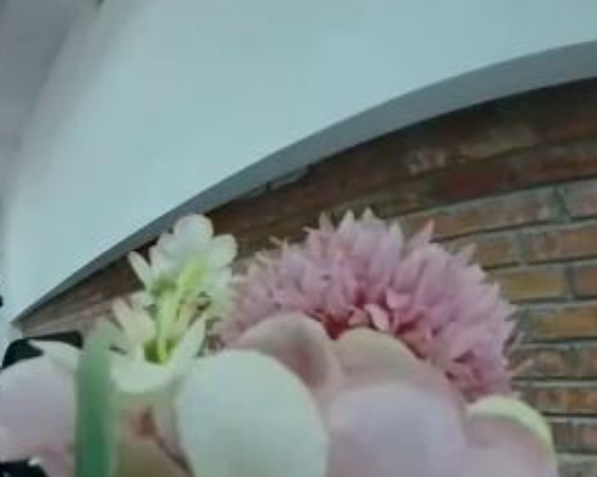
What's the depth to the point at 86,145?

As far as I can tell, the point at 86,145 is 1.31 m from the camera.

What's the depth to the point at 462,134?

The camera sees the point at 462,134 at a depth of 0.55 m.

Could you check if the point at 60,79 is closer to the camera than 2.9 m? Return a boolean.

True

